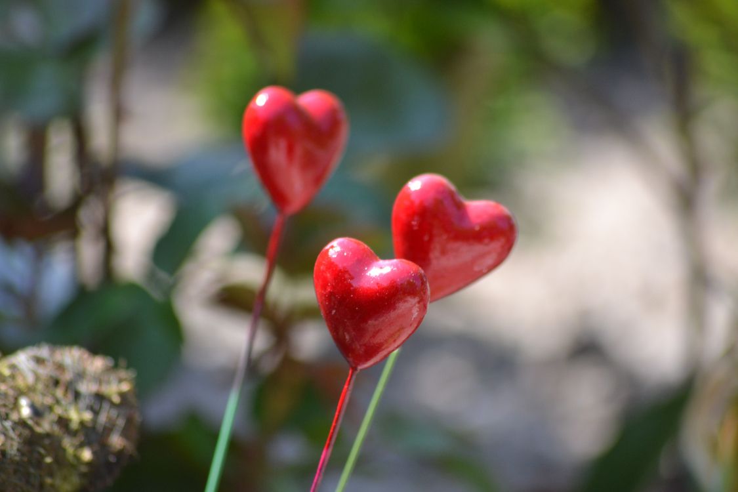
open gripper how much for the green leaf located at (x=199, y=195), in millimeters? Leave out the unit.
40
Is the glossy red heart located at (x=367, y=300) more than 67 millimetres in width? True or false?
false
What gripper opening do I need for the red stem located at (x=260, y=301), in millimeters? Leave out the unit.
2
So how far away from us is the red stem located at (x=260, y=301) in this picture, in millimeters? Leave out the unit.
326
